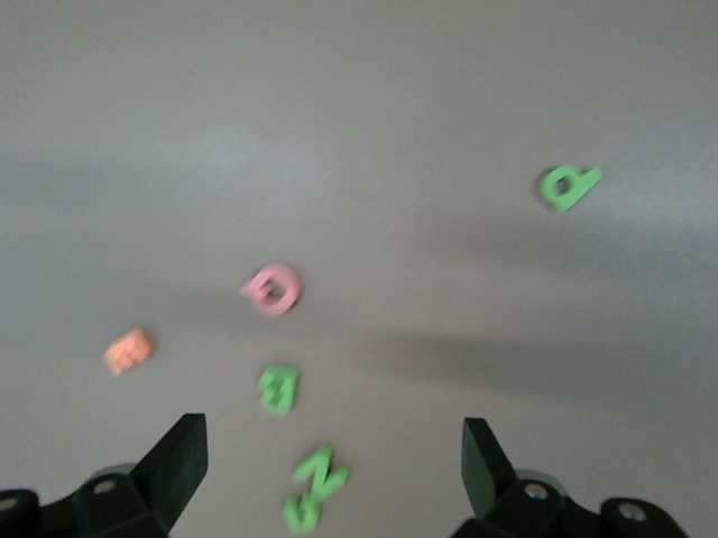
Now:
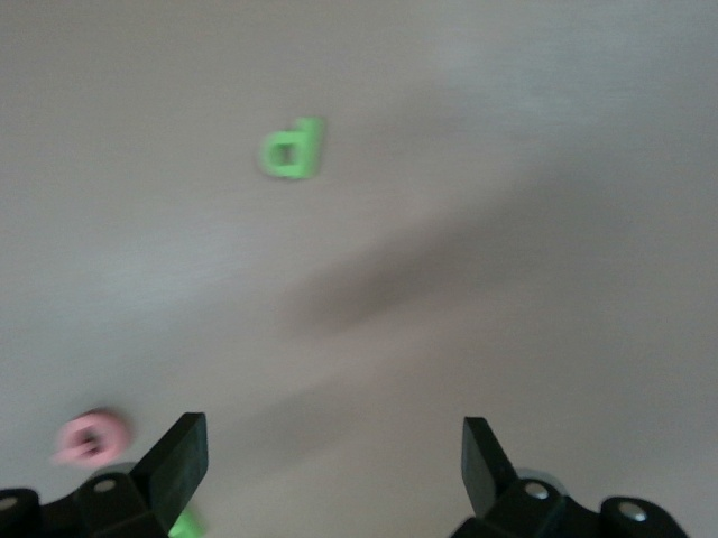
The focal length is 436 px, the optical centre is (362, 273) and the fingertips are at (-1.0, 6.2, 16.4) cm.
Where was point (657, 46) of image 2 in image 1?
out of view
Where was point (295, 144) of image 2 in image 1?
[574, 183]
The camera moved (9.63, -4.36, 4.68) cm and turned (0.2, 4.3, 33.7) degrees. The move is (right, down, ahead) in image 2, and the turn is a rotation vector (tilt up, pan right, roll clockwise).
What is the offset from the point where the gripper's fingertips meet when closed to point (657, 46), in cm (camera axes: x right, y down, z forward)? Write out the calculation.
Match in image 1: out of view, so can't triangulate
Depth ≈ 23.6 cm
Right of the camera ≈ 16.2 cm
Down from the camera ≈ -12.5 cm
From the fingertips = (right, down, depth) - fingertips = (16.2, -12.5, 23.6) - (-1.0, 6.2, 16.4) = (17.2, -18.7, 7.2) cm
Between the fingers? no
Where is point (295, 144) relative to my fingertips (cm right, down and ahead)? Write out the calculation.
Match in image 1: (574, 183)
Lens distortion: small
Without the rotation = (574, 183) rotated by (-0.2, -4.3, -33.7) degrees = (455, 96)
Disparity in x = 455 - 295 = 160 px
Pixels from centre = 455 - 362 = 93 px
Depth = (focal length × move right - pixels from centre × move ahead) / disparity = (436 × 9.63 - 93 × 4.68) / 160 = (4198.68 - 435.24) / 160 = 3763.44 / 160 = 23.5 cm
Right of the camera = (x - centre x) × depth / focal length = (295 - 362) × 23.5 / 436 = -3.6 cm
Down from the camera = (y - centre y) × depth / focal length = (144 - 273) × 23.5 / 436 = -7.0 cm
From the fingertips = (right, down, depth) - fingertips = (-3.6, -7.0, 23.5) - (-1.0, 6.2, 16.4) = (-2.6, -13.2, 7.1) cm
Between the fingers? no
